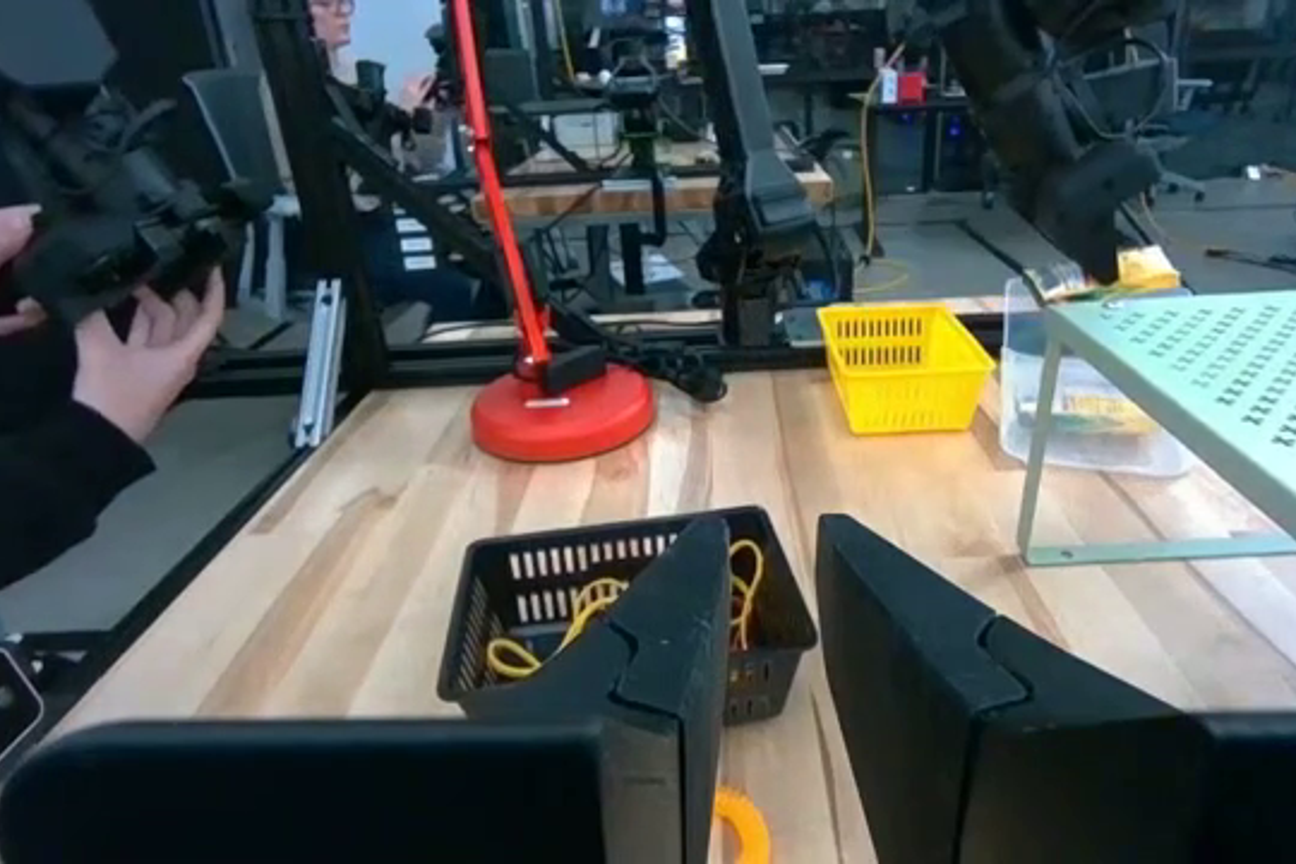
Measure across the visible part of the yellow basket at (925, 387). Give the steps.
True size ≈ 11.6 cm
Opposite edges: (831, 369), (992, 369)
Apparent size = 992 - 831 = 161 px
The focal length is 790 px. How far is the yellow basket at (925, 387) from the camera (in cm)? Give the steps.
Distance from the camera = focal length × true size / apparent size = 790 × 11.6 / 161 = 56.9 cm
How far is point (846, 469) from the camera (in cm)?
55.6
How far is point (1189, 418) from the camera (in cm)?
27.9
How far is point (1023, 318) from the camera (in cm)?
61.0
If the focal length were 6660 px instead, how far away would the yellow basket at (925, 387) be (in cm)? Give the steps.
Distance from the camera = focal length × true size / apparent size = 6660 × 11.6 / 161 = 479.9 cm
